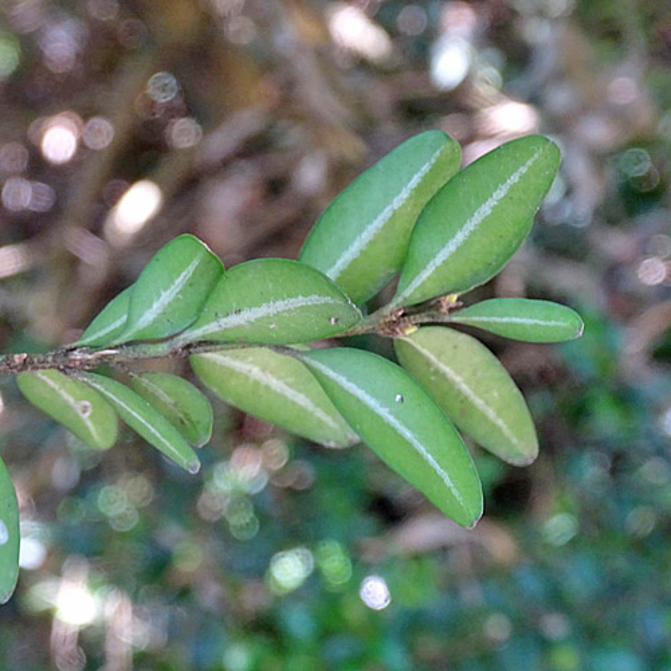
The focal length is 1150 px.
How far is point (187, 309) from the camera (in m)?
0.097
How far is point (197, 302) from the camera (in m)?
0.098
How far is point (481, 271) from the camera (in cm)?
9.7
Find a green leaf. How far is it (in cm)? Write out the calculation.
Position in the image: (401, 427)
Edge pixels: (326, 349), (481, 514)
Span in pixels = √((481 − 326)² + (514 − 349)²) = 226 px
True span ≈ 1.9 cm
Depth = focal length × true span ÷ span in pixels = 1150 × 1.9 ÷ 226 = 9.7 cm
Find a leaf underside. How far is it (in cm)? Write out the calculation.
Position in the image: (380, 215)
Edge pixels: (329, 277), (444, 133)
Span in pixels = √((444 − 329)² + (277 − 133)²) = 184 px
True span ≈ 1.6 cm
Depth = focal length × true span ÷ span in pixels = 1150 × 1.6 ÷ 184 = 10.0 cm
